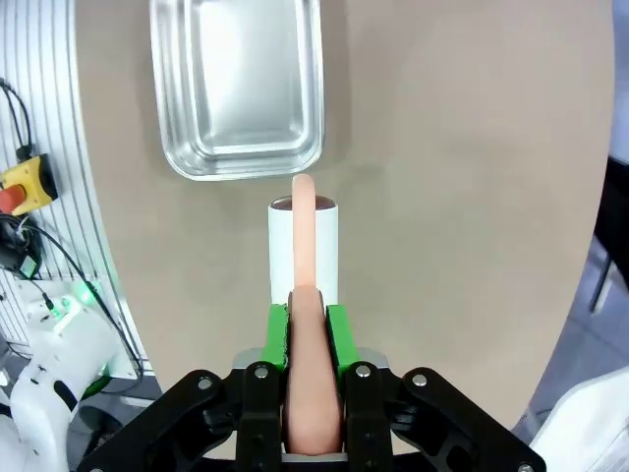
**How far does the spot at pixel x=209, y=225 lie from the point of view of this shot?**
13.9 inches

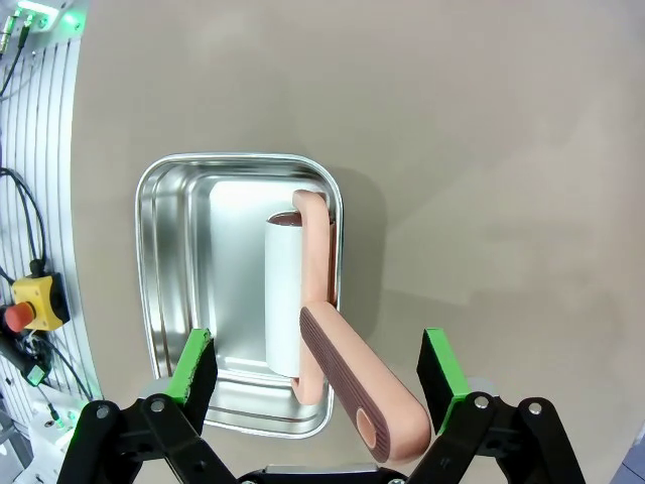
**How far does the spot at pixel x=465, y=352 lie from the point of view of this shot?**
10.2 inches

